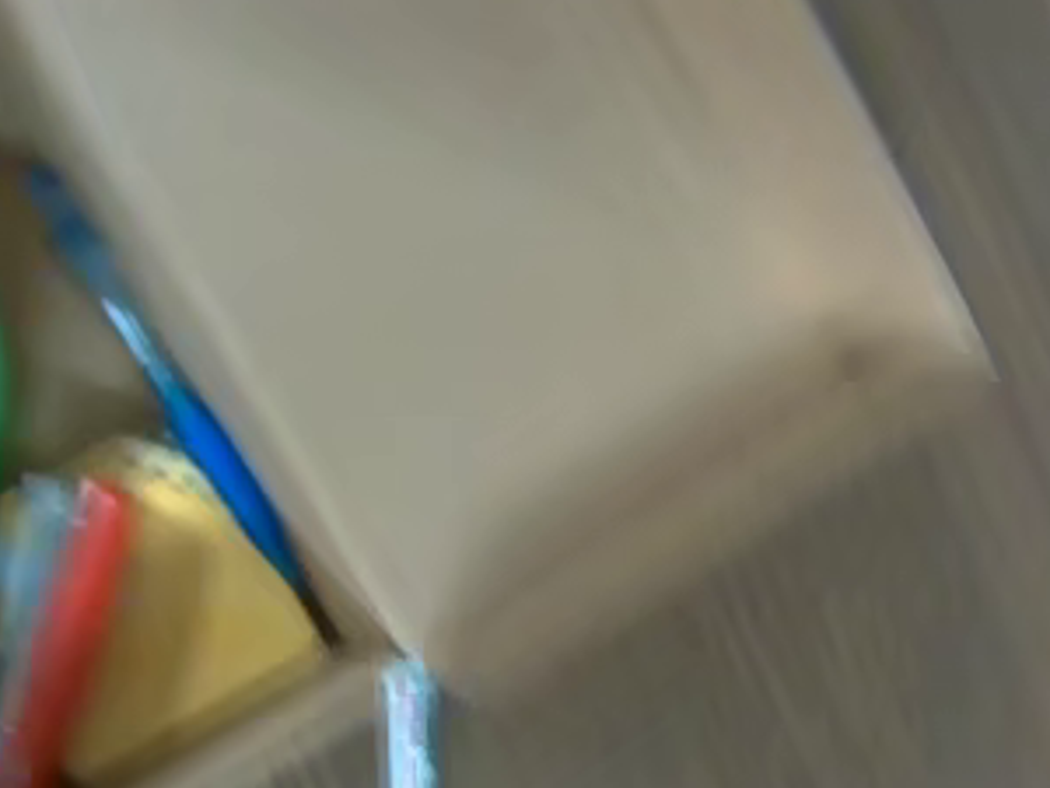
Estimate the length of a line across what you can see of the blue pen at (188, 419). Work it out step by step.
True size ≈ 15.1 cm
Endpoints: (29, 170), (305, 600)
Apparent size = √((305 - 29)² + (600 - 170)²) = 511 px
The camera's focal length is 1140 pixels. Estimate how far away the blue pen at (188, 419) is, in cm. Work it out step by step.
Depth = focal length × true size / apparent size = 1140 × 15.1 / 511 = 33.7 cm
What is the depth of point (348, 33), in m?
0.257
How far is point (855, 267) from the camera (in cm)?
26.1
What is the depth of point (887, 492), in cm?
39.5
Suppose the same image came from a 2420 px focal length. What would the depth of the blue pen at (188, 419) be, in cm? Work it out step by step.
Depth = focal length × true size / apparent size = 2420 × 15.1 / 511 = 71.5 cm
